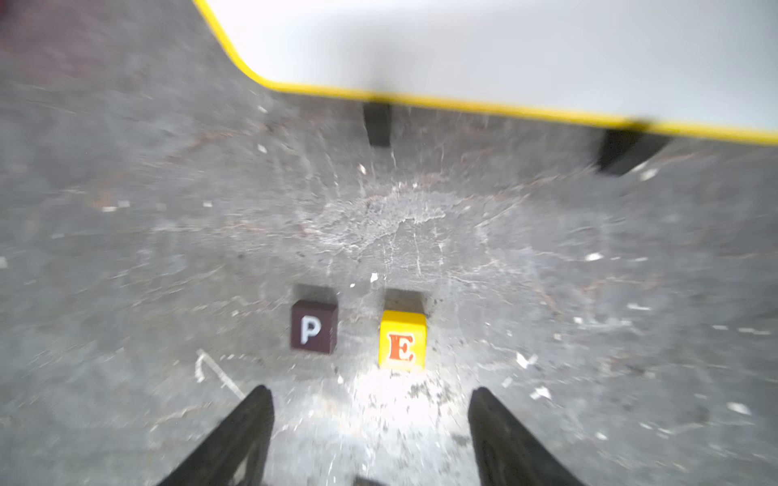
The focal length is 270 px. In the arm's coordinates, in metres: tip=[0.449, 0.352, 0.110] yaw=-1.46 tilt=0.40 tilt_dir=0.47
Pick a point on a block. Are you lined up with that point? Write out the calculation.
Block: at (403, 326)
Where the gripper would land: (395, 314)
Gap right in the picture ≈ 0.005 m
Gap up in the picture ≈ -0.006 m
Picture right, in the arm's axes = (cos(yaw), sin(yaw)) = (cos(-1.46), sin(-1.46)) = (0.111, -0.994)
Picture up, in the arm's axes = (-sin(yaw), cos(yaw)) = (0.994, 0.111)
Move = gap right · picture right + gap up · picture up = 0.005 · (0.111, -0.994) + (-0.006) · (0.994, 0.111) = (-0.005, -0.006) m
Target = tip + move = (0.449, 0.352) + (-0.005, -0.006) = (0.444, 0.346) m
Distance to move = √((-0.005)² + (-0.006)²) = 0.008 m
Lined up (within 0.02 m)? 0.008 < 0.02, so yes
